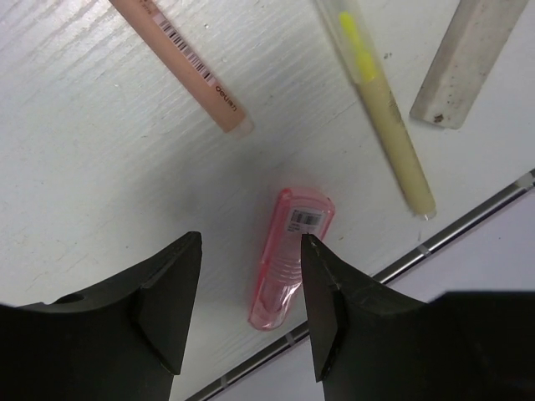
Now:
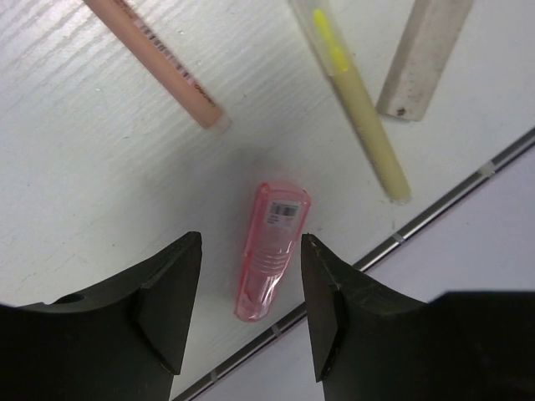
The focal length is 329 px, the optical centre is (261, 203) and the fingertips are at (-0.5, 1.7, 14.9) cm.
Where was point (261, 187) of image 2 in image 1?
[283, 193]
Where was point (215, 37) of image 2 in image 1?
[242, 31]
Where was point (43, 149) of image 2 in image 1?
[57, 145]
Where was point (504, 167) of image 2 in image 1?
out of view
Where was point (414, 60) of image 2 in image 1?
[457, 62]
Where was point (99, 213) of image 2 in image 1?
[113, 214]
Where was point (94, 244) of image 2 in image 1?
[107, 245]
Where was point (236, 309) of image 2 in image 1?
[250, 317]
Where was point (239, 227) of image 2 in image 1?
[257, 233]
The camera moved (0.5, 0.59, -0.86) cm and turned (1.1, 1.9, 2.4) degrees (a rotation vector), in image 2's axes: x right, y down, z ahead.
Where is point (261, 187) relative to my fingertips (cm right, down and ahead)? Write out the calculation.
Match in image 1: (283, 193)
Lens distortion: small
With the camera's turn undone = (283, 193) rotated by (-1.1, -1.9, -2.4) degrees = (272, 199)
Parallax in y = 199 − 187 = 12 px
Pixels from centre = 199 − 203 = -4 px
Depth = (focal length × move down − pixels from centre × move ahead) / parallax = (329 × 0.59 − (-4) × (-0.86)) / 12 = (194.11 − 3.44) / 12 = 190.67 / 12 = 15.9 cm
Right of the camera = (x − centre x) × depth / focal length = (261 − 261) × 15.9 / 329 = 0.0 cm
Down from the camera = (y − centre y) × depth / focal length = (187 − 203) × 15.9 / 329 = -0.8 cm
From the fingertips = (right, down, depth) − fingertips = (0.0, -0.8, 15.9) − (-0.5, 1.7, 14.9) = (0.5, -2.5, 1.0) cm
Is that point where the fingertips would close? no
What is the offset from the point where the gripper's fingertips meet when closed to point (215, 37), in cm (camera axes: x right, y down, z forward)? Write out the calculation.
Match in image 1: (242, 31)
Lens distortion: small
With the camera's turn undone = (242, 31) rotated by (-1.1, -1.9, -2.4) degrees = (224, 40)
Parallax in x = 224 − 215 = 9 px, too small to triangulate
Estimated depth ≈ 13.4 cm
Right of the camera = (x − centre x) × depth / focal length = (215 − 261) × 13.4 / 329 = -1.9 cm
Down from the camera = (y − centre y) × depth / focal length = (37 − 203) × 13.4 / 329 = -6.8 cm
From the fingertips = (right, down, depth) − fingertips = (-1.9, -6.8, 13.4) − (-0.5, 1.7, 14.9) = (-1.4, -8.5, -1.5) cm
Is that point where the fingertips would close? no
